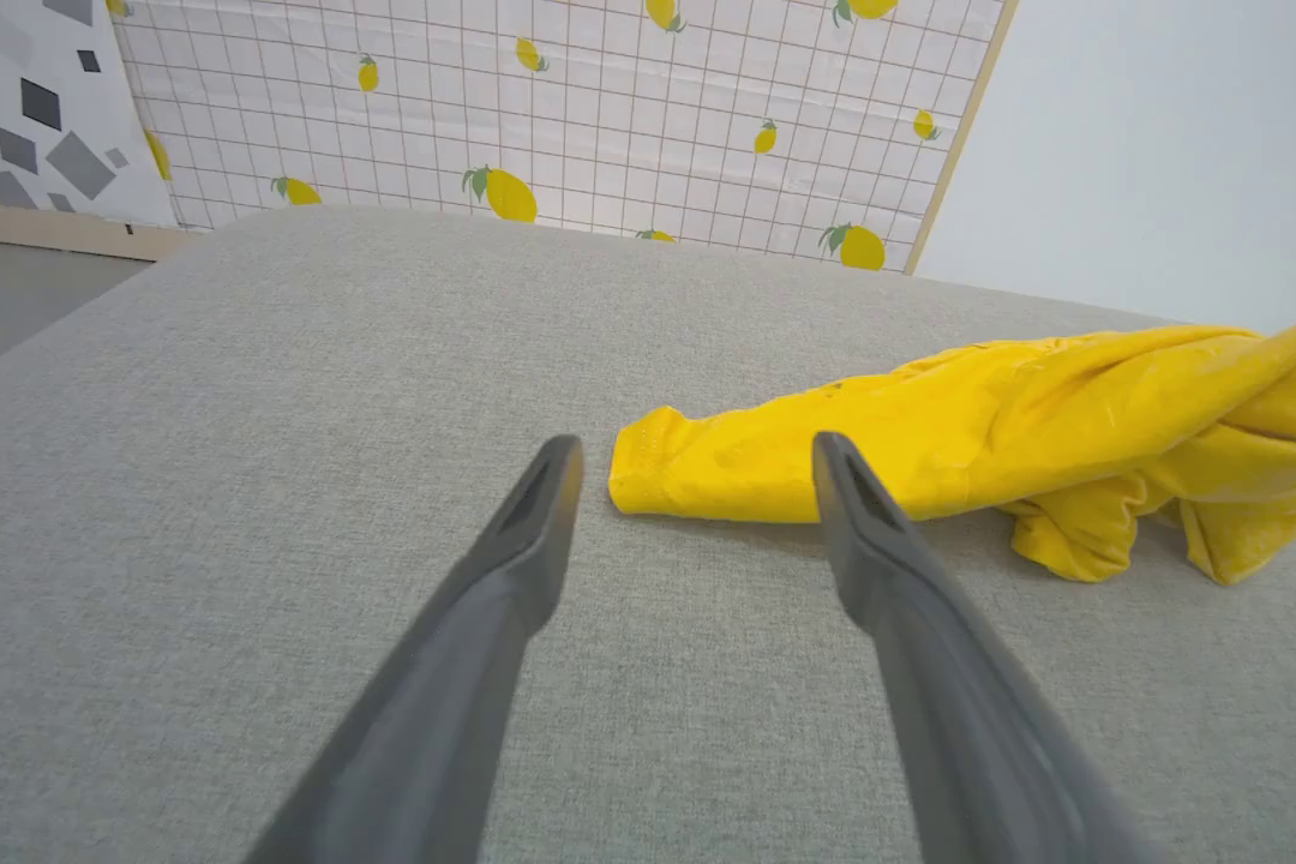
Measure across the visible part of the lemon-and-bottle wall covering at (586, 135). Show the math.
Physical span ≈ 122.4 cm
Opposite edges: (154, 135), (954, 135)
Span in pixels = 954 - 154 = 800 px
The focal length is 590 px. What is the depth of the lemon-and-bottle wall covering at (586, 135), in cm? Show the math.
Distance from the camera = focal length × physical span / span in pixels = 590 × 122.4 / 800 = 90.3 cm
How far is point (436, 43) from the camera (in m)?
0.802
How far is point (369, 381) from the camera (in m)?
0.265
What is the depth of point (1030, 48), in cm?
90.8
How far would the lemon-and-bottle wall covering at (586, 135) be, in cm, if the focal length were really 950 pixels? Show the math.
Distance from the camera = focal length × physical span / span in pixels = 950 × 122.4 / 800 = 145.3 cm
